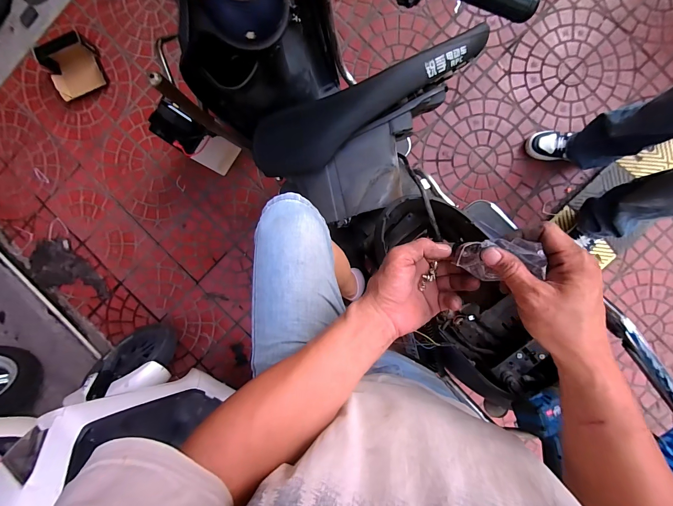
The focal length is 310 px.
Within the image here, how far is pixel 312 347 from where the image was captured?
13.41 inches

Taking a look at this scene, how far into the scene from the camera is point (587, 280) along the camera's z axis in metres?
0.277

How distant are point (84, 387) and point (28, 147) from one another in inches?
44.29

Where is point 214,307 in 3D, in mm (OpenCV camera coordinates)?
(-535, 239, 1342)

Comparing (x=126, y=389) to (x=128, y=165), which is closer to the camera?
(x=126, y=389)

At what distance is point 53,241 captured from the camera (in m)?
1.373

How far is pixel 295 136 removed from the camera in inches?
30.43

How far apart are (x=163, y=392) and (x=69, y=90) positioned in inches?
52.30

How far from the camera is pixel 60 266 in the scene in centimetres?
140.6

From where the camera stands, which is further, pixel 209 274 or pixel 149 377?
pixel 209 274

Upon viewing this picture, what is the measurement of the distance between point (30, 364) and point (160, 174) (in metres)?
0.973

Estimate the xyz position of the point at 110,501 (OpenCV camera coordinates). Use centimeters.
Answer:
(-15.9, 17.4, 21.6)

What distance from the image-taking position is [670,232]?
124.9 centimetres

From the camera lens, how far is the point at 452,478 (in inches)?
10.41

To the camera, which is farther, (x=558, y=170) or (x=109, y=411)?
(x=558, y=170)

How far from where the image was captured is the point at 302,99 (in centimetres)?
82.8

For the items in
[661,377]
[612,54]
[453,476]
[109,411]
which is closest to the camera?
[453,476]

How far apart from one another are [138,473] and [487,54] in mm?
1611

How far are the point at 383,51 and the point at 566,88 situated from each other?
0.756 m

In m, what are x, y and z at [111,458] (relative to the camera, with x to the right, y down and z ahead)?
(-0.177, 0.162, 0.242)

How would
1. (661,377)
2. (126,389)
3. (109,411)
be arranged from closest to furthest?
(661,377) < (109,411) < (126,389)

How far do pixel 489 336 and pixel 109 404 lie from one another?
103.7cm

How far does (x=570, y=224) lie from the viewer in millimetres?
1228
